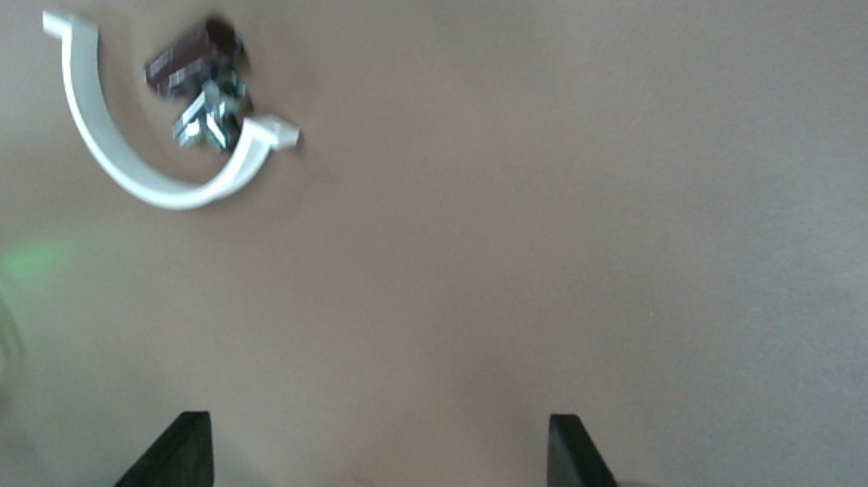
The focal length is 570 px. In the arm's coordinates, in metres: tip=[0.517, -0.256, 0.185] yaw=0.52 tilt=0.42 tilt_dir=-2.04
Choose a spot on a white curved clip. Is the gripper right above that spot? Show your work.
White curved clip: at (266, 133)
Spot straight below the gripper: (512, 239)
Error right in the picture ~ -0.145 m
Error up in the picture ~ 0.060 m
Picture right, in the arm's axes = (cos(yaw), sin(yaw)) = (cos(0.52), sin(0.52)) = (0.868, 0.497)
Picture up, in the arm's axes = (-sin(yaw), cos(yaw)) = (-0.497, 0.868)
Move = error right * picture right + error up * picture up = -0.145 * (0.868, 0.497) + 0.060 * (-0.497, 0.868) = (-0.156, -0.020) m
Goal = tip + move = (0.517, -0.256) + (-0.156, -0.020) = (0.361, -0.276) m
Length of the move = sqrt((-0.156)**2 + (-0.020)**2) = 0.157 m
Lined up (within 0.02 m)? 0.157 >= 0.02, so no
